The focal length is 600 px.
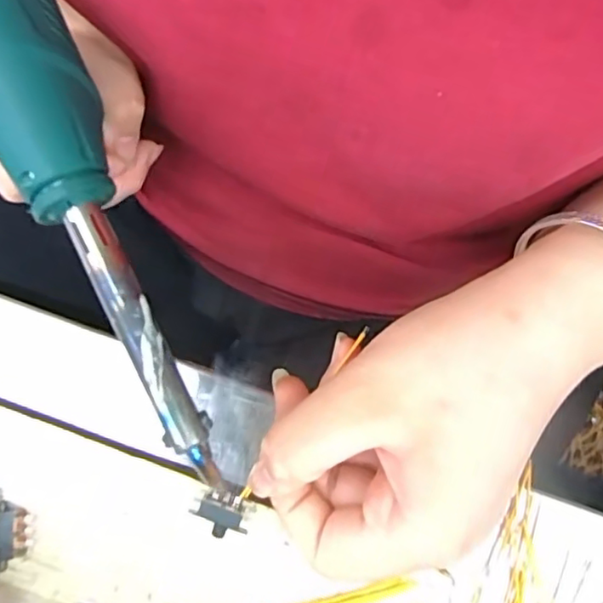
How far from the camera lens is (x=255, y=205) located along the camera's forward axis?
29.4 centimetres

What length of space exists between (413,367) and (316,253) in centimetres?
12.9

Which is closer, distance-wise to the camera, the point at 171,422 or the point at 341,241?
the point at 171,422

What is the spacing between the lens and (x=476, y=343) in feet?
0.621

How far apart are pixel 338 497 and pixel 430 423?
57mm

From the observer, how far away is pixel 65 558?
22.6cm

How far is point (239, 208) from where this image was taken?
0.299m

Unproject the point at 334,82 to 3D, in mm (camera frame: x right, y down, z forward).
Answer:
(11, -75, 200)

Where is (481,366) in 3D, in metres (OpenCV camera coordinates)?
(0.055, 0.020, 0.187)

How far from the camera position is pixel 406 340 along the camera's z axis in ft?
0.657

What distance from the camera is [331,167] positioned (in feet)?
0.784

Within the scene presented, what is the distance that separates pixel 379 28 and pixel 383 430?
4.88 inches

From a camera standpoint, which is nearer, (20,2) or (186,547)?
(20,2)

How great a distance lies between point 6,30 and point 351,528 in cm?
19.7

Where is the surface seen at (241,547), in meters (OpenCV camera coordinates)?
(-0.022, 0.090, 0.232)

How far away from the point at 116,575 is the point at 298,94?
0.184 metres

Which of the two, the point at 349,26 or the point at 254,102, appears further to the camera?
the point at 254,102

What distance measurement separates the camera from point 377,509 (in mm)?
202

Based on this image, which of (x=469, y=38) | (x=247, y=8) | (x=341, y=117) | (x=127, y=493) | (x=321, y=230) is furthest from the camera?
(x=321, y=230)

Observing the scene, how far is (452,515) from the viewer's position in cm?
19.0

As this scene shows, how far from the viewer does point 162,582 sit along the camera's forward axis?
227mm

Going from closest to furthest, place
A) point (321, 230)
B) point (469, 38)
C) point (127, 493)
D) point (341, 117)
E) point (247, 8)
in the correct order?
point (469, 38)
point (247, 8)
point (341, 117)
point (127, 493)
point (321, 230)

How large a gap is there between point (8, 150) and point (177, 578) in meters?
0.160
